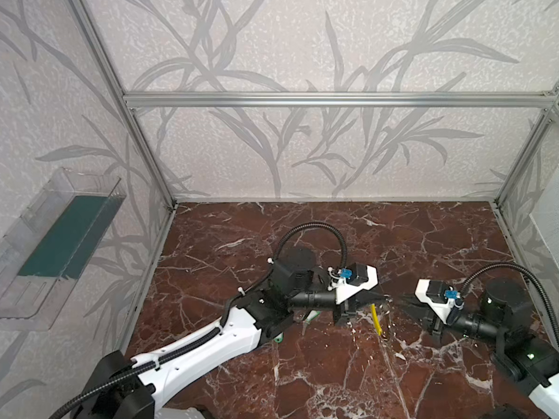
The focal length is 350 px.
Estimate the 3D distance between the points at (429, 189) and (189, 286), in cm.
87.4
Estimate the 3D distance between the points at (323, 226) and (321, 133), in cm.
61.3
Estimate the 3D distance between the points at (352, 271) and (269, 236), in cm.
60.6
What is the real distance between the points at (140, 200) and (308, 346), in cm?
69.7
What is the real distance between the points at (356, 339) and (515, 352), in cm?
43.5
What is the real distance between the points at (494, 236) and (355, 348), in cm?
61.3
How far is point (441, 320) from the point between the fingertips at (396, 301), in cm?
10.2
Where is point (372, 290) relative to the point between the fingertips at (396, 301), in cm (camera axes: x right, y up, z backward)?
-6.5, 3.9, 10.4
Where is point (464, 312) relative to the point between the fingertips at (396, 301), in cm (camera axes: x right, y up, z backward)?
10.5, -0.5, 7.6
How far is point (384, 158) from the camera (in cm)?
115.5
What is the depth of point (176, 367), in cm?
45.6
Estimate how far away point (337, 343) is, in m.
0.912
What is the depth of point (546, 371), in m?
0.523
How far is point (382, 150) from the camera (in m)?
1.133
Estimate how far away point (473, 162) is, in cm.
117.5
